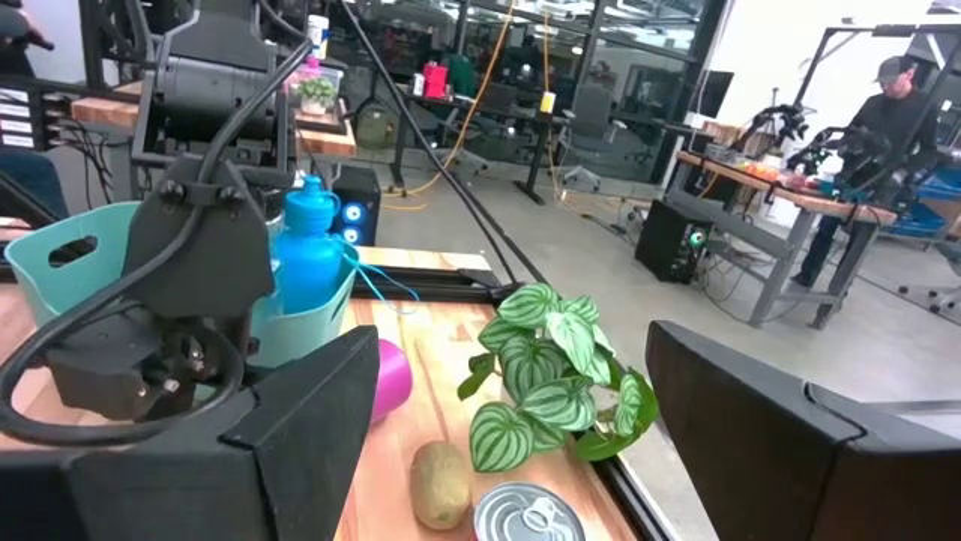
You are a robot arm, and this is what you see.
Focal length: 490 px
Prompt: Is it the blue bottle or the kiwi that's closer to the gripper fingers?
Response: The blue bottle is nearer.

